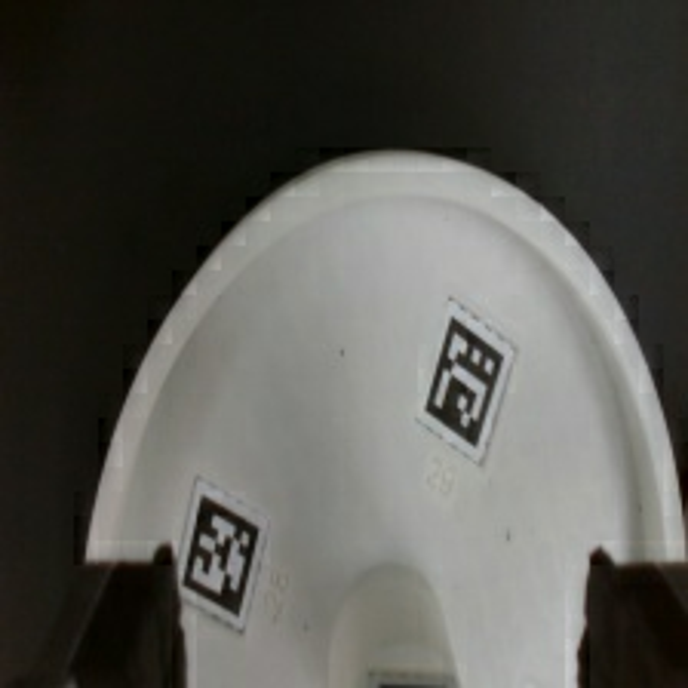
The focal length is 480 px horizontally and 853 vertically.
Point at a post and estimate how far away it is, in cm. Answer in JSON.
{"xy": [394, 631], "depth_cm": 15.9}
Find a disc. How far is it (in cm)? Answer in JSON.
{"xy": [370, 370], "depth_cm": 15.9}
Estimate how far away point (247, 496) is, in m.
0.162
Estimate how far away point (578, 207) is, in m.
0.160
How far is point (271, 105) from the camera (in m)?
0.148
